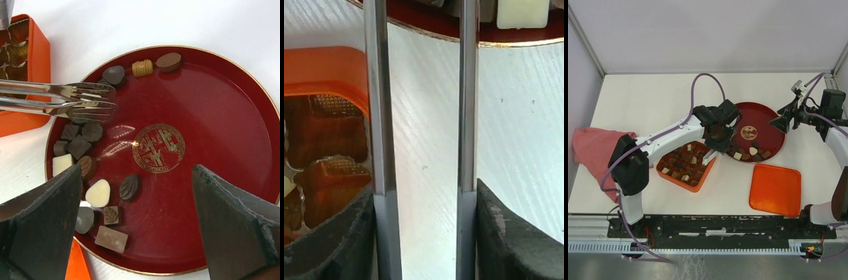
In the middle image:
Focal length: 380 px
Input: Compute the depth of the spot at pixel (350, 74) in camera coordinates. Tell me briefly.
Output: Roughly 7.2 in.
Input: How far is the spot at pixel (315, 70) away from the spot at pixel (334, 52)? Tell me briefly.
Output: 1.1 in
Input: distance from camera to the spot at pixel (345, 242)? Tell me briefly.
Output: That's 3.3 in.
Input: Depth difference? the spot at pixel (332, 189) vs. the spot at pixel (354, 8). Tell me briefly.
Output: That's about 1.7 in.
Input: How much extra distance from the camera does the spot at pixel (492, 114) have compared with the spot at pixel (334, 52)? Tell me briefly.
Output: Just about 1.5 in.
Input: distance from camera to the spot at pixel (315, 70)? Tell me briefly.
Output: About 7.3 in.
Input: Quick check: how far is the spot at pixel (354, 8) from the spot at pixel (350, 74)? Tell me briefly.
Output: Best guess: 1.9 in.
